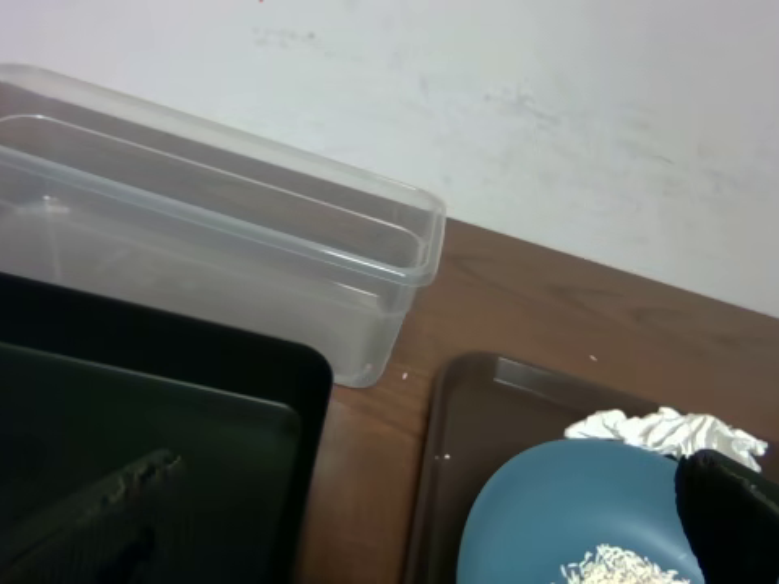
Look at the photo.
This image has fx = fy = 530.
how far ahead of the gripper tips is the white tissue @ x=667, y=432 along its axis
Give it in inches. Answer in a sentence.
In the gripper's forward direction, the gap from the tips to the white tissue @ x=667, y=432 measures 8.1 inches.
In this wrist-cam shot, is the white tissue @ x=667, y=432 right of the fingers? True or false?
true
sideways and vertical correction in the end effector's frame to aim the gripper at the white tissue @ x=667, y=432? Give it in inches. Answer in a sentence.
To center the white tissue @ x=667, y=432 on the tool axis, the gripper moves 6.3 inches to the right and 6.6 inches down.
